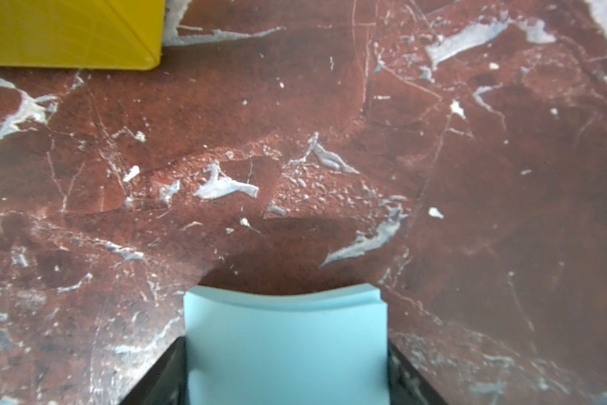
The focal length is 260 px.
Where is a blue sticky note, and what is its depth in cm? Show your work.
Location: (249, 366)
Opposite edges: (187, 362), (386, 359)
Size in the image = √((386 - 187)² + (362 - 359)²) = 199 px
True size ≈ 6.5 cm
Depth = focal length · true size / size in the image = 260 · 6.5 / 199 = 8.5 cm
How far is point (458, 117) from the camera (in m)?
0.103
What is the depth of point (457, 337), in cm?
9.8
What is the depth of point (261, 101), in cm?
10.9
